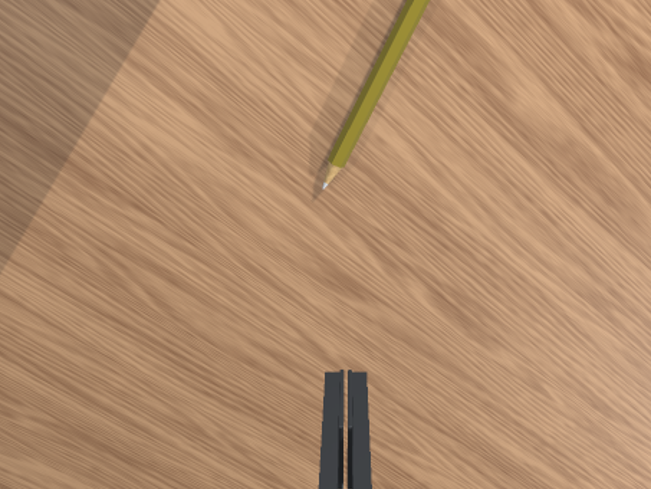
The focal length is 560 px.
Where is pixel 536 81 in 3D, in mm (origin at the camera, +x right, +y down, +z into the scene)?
(104, -80, 273)

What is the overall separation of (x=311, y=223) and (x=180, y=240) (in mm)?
74

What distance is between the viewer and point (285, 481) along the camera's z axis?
39.8 cm

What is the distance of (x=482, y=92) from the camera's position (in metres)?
0.276

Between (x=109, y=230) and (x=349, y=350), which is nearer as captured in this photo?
(x=109, y=230)

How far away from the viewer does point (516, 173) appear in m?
0.294

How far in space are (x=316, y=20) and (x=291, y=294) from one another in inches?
5.92

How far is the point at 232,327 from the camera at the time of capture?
13.41 inches

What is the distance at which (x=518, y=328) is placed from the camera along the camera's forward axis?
0.337 metres

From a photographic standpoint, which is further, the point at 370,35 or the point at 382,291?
the point at 382,291

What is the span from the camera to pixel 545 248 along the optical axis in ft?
1.027

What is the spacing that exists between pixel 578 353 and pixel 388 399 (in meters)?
0.122

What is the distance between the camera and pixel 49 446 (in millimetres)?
386

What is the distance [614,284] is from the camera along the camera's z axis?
32.2 centimetres

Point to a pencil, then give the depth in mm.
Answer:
[384, 68], 263 mm

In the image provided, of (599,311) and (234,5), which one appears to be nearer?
(234,5)

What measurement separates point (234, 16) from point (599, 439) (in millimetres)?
349

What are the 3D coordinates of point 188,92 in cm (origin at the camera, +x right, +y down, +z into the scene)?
(-6.8, -7.5, 27.9)
